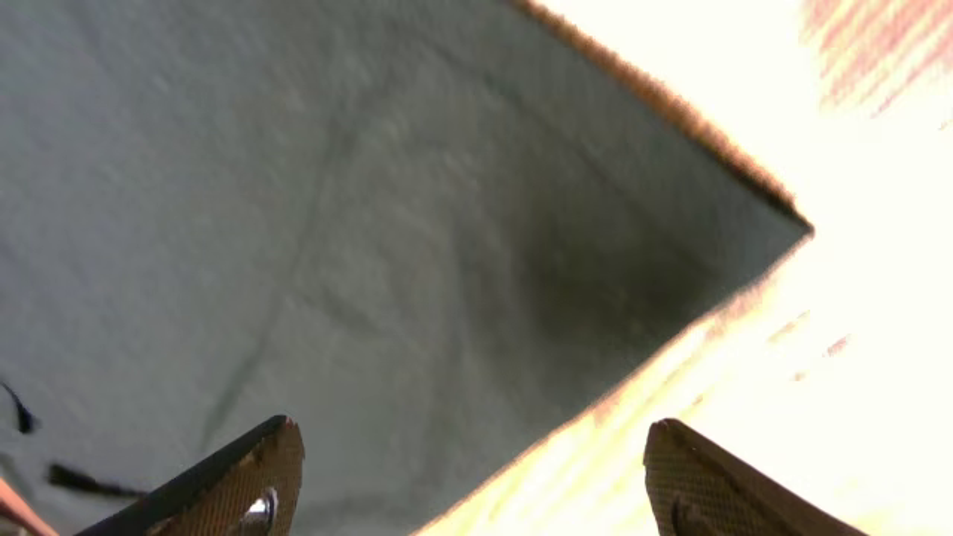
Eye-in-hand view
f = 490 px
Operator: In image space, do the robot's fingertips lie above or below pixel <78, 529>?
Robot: above
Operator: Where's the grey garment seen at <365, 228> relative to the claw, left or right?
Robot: left
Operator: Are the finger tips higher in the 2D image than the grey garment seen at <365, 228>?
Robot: no
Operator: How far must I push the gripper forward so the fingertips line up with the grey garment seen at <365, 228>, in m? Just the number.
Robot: 0.077
